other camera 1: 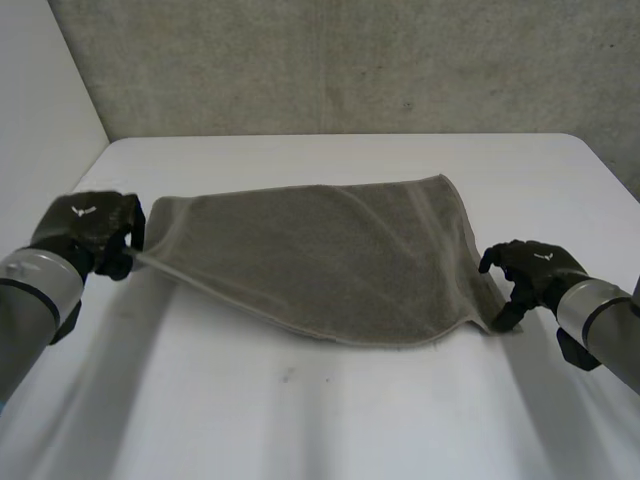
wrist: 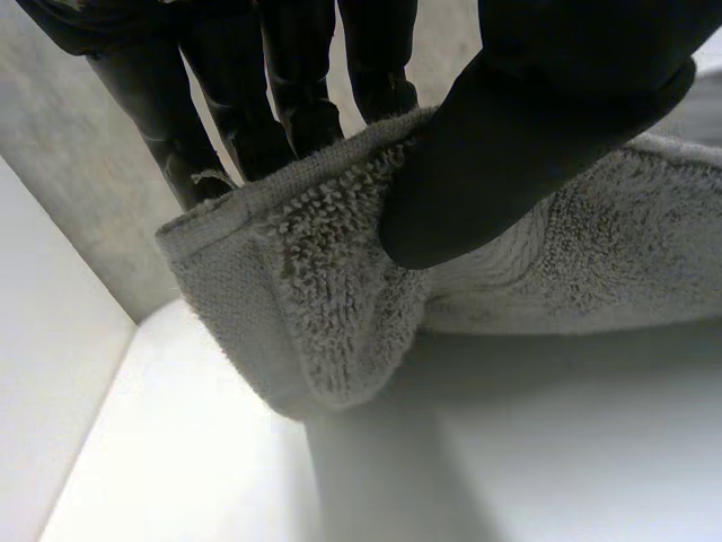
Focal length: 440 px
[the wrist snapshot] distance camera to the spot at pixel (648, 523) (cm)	20
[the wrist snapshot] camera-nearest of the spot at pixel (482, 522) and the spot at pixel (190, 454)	spot at pixel (482, 522)
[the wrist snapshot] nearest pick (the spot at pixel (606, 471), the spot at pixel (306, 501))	spot at pixel (606, 471)
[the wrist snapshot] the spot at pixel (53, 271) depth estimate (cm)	57
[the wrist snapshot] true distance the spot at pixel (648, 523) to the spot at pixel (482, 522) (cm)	7
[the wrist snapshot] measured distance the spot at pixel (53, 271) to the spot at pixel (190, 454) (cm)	37
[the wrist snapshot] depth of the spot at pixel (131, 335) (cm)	67
